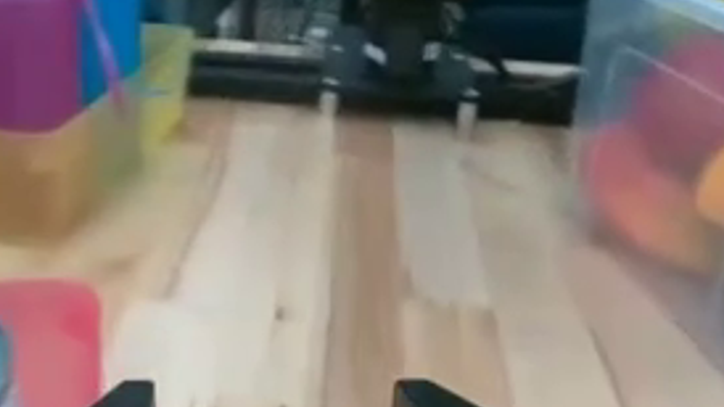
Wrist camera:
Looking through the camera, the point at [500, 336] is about 420 mm away.
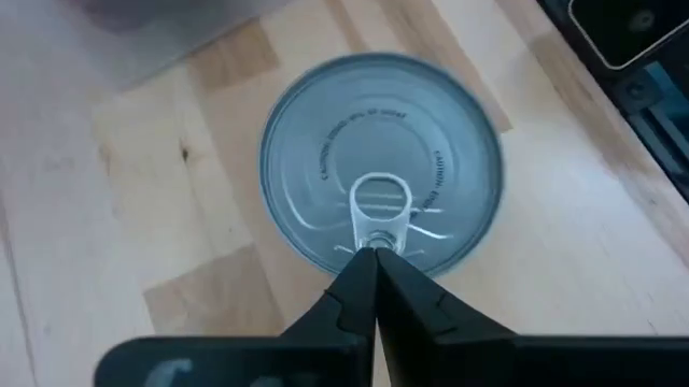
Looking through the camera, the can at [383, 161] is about 139 mm away.
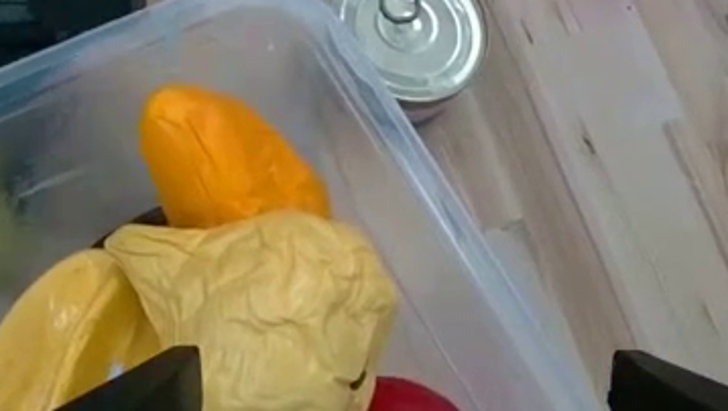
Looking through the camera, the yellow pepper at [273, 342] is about 165 mm away.
